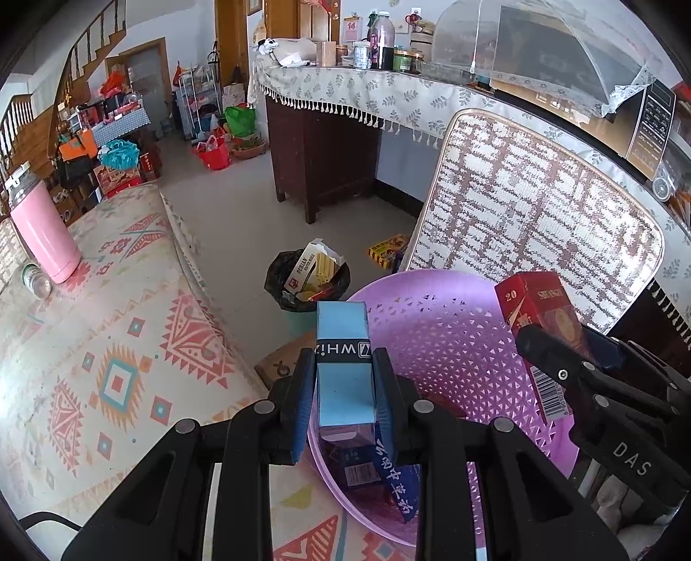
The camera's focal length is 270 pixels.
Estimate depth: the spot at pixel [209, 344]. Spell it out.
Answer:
nineteen centimetres
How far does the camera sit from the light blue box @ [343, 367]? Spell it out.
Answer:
eleven centimetres
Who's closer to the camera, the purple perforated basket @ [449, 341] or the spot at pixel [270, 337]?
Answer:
the purple perforated basket @ [449, 341]
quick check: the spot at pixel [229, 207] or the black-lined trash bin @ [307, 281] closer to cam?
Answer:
the black-lined trash bin @ [307, 281]
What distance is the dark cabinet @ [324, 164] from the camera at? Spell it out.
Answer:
one hundred thirty-one centimetres
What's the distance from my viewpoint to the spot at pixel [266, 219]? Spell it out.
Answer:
one hundred fifty-five centimetres
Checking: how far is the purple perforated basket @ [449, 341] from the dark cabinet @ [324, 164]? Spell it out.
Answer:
one hundred twenty-eight centimetres
